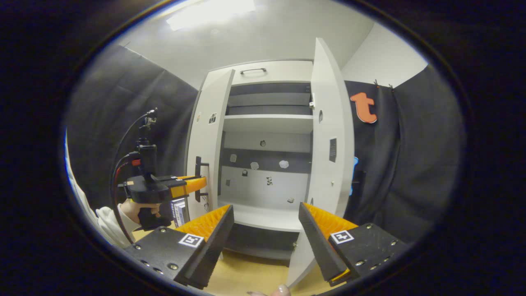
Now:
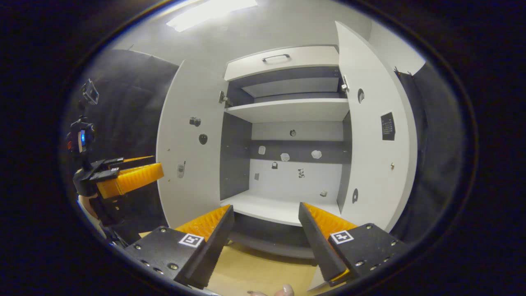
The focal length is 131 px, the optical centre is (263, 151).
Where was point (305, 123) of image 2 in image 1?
[274, 135]
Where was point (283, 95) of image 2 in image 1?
[257, 108]
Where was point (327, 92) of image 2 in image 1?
[299, 106]
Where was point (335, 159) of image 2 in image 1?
[301, 169]
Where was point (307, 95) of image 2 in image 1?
[279, 110]
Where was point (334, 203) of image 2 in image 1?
hidden
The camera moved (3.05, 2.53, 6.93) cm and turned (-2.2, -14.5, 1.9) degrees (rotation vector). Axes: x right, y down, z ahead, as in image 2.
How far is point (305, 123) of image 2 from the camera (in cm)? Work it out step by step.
Same point in image 1: (274, 135)
Lens distortion: small
Without the rotation = (274, 135) rotated by (2.2, 14.5, -1.9) degrees = (308, 128)
Shift in y = 128 − 123 = 5 px, too small to triangulate
Depth by eye ≈ 61.7 cm
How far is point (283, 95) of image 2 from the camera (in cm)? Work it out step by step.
Same point in image 1: (257, 108)
Lens distortion: too large to triangulate
Depth by eye ≈ 67.1 cm
